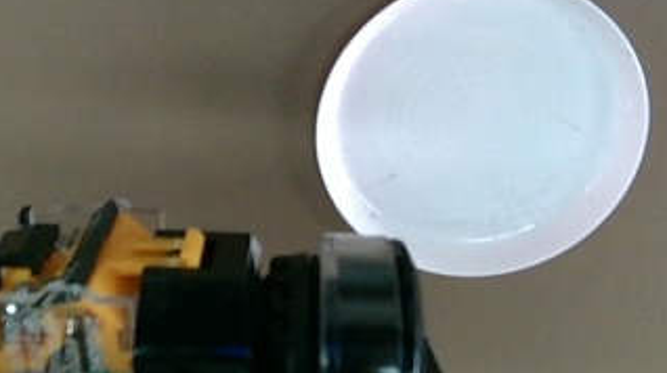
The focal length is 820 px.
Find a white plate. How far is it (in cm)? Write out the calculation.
Position in the image: (483, 114)
Edges: (317, 124), (647, 124)
Size in the image = 647 − 317 = 330 px
True size ≈ 18.4 cm
Distance = focal length × true size / size in the image = 820 × 18.4 / 330 = 45.7 cm
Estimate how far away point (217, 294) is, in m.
0.110
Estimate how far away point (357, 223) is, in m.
0.472
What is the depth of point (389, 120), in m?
0.460
